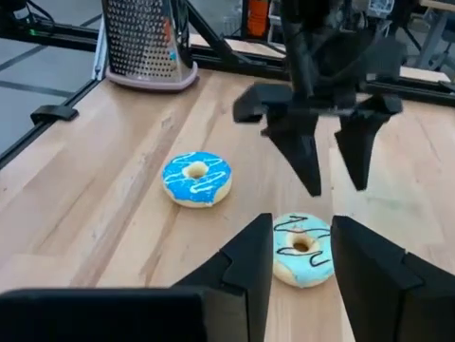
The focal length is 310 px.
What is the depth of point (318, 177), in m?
0.28
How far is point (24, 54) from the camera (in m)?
2.22
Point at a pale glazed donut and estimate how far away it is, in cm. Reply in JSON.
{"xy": [303, 269], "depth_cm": 29.4}
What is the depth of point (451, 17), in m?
2.05
